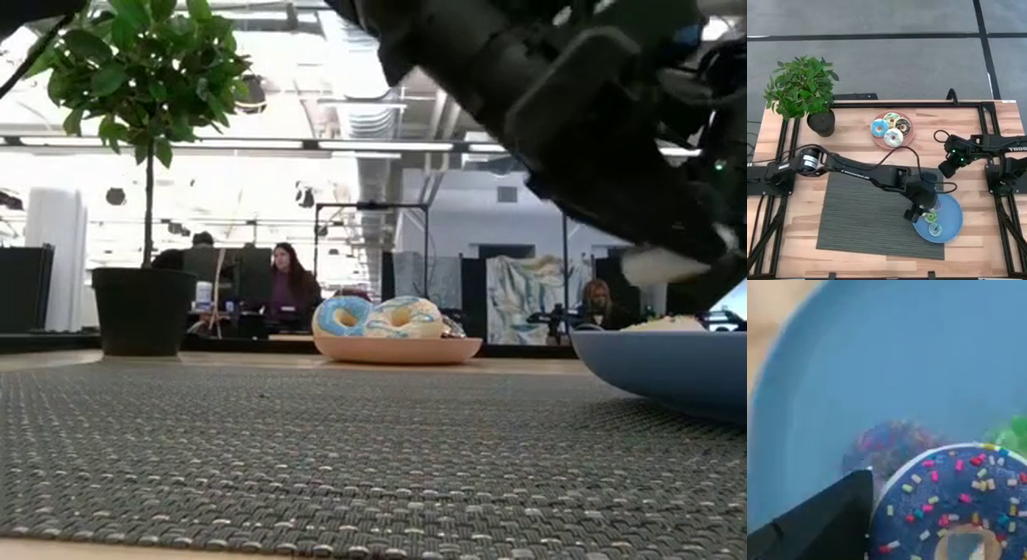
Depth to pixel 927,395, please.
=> Its depth is about 7.6 inches.
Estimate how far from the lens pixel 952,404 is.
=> Looks like 7.5 inches.
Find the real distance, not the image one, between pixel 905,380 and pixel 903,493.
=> About 4.3 inches.
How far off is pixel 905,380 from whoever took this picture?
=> It's 7.8 inches away.
